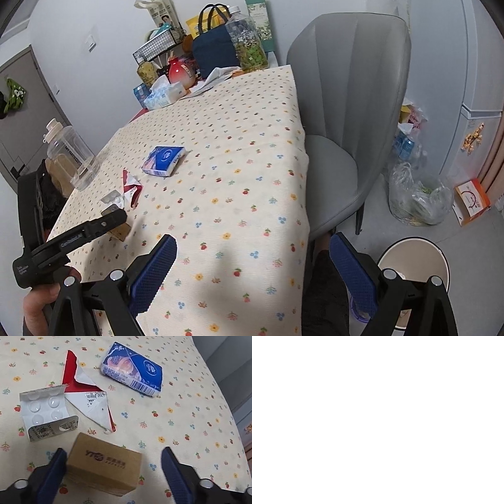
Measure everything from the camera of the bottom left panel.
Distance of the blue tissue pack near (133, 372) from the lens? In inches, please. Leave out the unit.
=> 7.5
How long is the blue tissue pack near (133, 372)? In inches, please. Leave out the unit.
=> 2.9
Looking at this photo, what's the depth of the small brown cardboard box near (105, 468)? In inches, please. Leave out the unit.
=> 4.0
